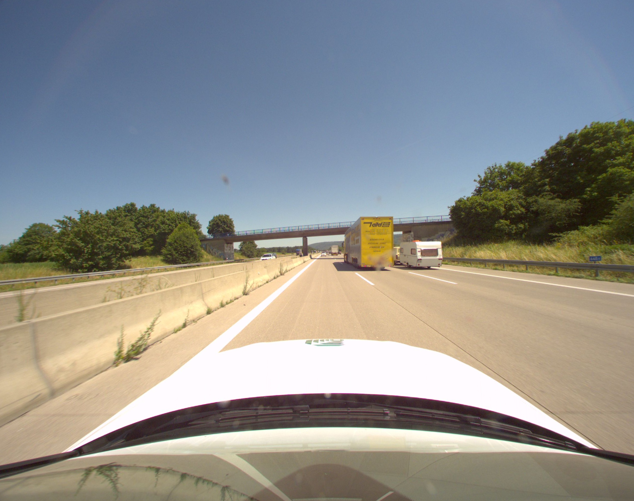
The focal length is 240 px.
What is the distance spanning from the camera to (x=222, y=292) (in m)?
7.26

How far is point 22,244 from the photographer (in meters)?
79.3

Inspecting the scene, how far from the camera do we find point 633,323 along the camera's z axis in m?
4.64

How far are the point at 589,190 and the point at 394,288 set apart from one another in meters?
34.0

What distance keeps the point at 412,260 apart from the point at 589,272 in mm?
9624

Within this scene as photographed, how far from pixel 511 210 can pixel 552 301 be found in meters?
33.1

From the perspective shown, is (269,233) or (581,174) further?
(269,233)

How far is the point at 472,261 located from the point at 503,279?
36.8 feet

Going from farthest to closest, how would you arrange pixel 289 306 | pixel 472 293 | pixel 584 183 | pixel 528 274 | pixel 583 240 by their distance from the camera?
pixel 584 183, pixel 583 240, pixel 528 274, pixel 472 293, pixel 289 306

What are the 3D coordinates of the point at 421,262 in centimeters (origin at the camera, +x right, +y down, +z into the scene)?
(747, 97, 1775)

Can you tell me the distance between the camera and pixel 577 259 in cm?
1515

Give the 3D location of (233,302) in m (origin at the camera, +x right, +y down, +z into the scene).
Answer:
(-2.67, 1.61, 7.22)

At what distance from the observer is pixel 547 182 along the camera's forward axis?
31.2 metres

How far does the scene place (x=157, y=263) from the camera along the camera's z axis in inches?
1574

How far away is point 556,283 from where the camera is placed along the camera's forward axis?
9970 millimetres

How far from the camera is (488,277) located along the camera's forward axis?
12809 millimetres

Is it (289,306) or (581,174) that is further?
(581,174)

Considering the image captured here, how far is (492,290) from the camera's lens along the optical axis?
335 inches

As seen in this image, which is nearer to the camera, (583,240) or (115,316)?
(115,316)

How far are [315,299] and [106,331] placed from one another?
16.4ft

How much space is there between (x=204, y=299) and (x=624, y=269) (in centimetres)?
1713

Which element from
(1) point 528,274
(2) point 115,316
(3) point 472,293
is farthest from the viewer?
(1) point 528,274

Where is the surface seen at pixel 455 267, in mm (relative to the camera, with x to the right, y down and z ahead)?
(11502, 1522, 20337)
